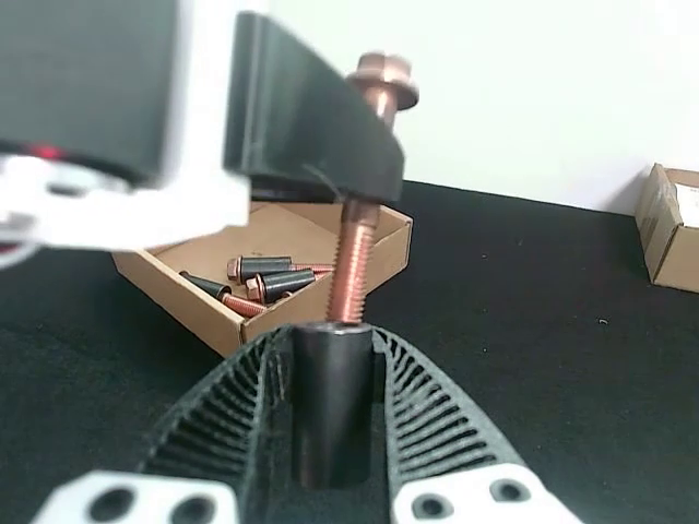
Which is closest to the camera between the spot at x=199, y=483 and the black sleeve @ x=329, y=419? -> It looks like the spot at x=199, y=483 is nearer.
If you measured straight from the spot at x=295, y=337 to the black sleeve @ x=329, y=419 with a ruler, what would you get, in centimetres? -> roughly 2.1 cm
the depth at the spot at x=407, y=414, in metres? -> 0.096 m.
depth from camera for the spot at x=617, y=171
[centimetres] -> Depth: 43.6 cm.
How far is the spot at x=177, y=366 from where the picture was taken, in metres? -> Roughly 0.307 m.
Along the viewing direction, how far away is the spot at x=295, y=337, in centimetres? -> About 12.0 cm.
